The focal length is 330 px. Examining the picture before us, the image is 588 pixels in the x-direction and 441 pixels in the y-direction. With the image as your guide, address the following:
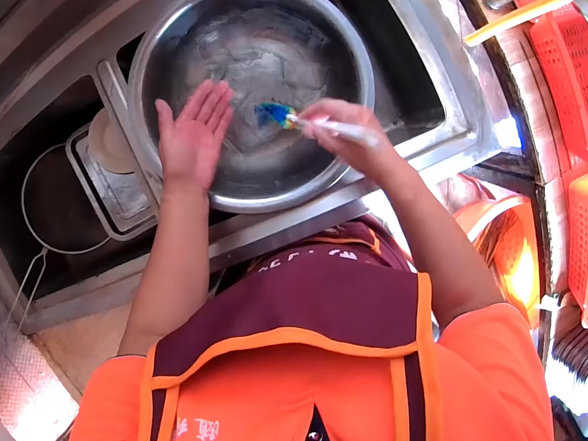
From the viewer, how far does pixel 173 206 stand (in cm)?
37.0

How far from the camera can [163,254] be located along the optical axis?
13.84 inches

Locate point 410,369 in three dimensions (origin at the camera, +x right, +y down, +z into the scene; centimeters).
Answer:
(7.8, 9.1, 18.5)

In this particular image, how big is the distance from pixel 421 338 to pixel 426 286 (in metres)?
0.06

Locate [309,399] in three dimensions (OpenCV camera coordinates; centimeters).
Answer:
(1.6, 11.9, 20.0)

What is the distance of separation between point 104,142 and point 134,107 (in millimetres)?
220

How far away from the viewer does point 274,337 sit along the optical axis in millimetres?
185

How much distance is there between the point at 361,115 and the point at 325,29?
0.17 m

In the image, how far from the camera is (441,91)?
1.364ft

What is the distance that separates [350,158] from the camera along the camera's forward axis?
36.9cm

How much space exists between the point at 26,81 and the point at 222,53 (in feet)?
1.17

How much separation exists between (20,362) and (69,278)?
280mm

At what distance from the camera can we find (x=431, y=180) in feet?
4.47

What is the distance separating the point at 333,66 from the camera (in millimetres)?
450

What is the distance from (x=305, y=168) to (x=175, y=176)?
0.21m

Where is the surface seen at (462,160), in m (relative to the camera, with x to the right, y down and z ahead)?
(0.251, -0.084, 0.435)

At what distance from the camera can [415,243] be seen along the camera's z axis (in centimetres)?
34.6

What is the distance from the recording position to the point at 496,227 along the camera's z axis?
0.78 metres

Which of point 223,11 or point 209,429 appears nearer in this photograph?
point 209,429
